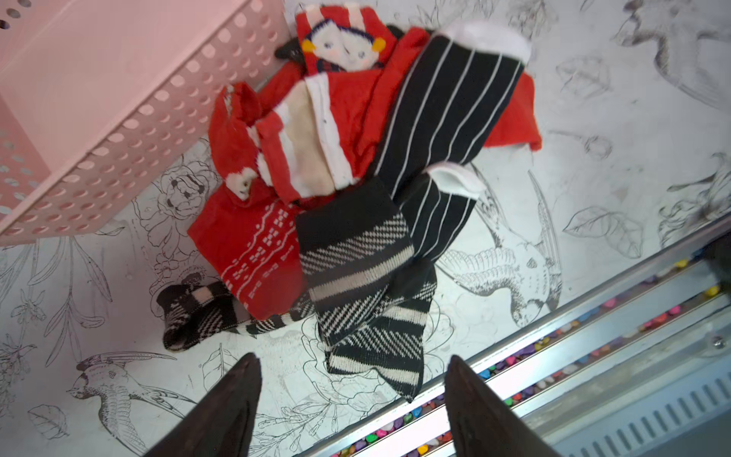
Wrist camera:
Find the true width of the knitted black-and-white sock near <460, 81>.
6.9 cm.
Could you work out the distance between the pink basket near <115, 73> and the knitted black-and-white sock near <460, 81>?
32.2 cm.
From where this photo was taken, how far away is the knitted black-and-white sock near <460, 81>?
17.1 cm.
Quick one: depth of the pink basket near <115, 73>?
25.4 cm.
